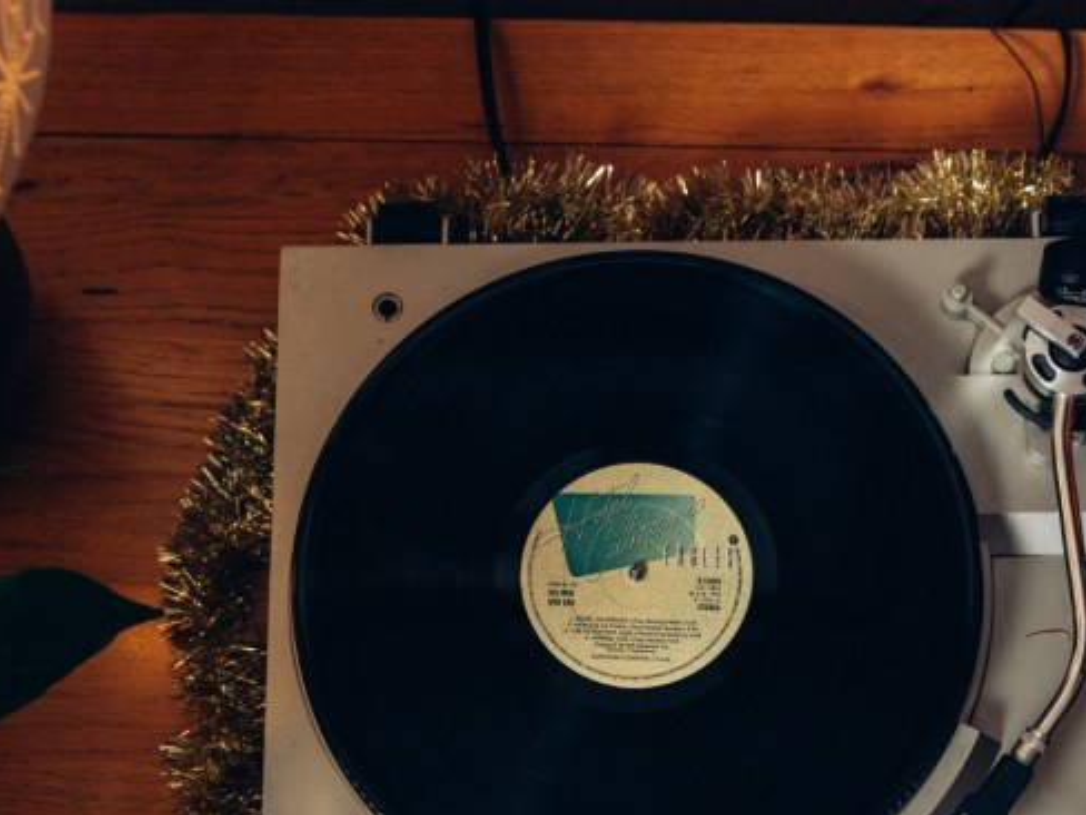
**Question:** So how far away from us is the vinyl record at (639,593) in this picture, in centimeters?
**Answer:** 99.4 cm.

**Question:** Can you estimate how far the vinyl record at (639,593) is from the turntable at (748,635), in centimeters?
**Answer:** 5.8 cm.

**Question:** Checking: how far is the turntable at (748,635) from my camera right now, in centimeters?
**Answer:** 97.3 cm.

